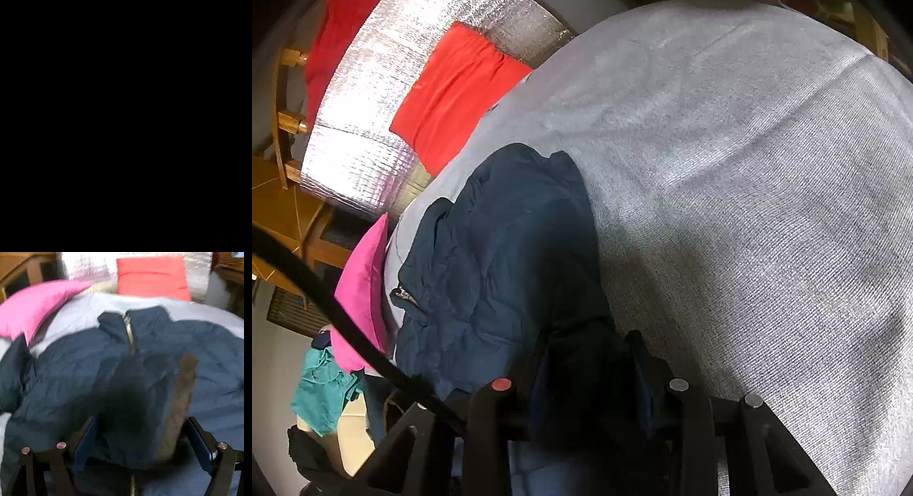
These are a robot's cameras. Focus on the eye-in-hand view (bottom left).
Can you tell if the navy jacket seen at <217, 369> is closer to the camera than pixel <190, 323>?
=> yes
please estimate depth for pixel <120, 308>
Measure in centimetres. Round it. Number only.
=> 46
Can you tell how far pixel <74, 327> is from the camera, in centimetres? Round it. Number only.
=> 42
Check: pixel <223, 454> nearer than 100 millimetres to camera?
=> yes
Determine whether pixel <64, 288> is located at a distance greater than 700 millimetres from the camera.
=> no
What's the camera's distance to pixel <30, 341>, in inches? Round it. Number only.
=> 13
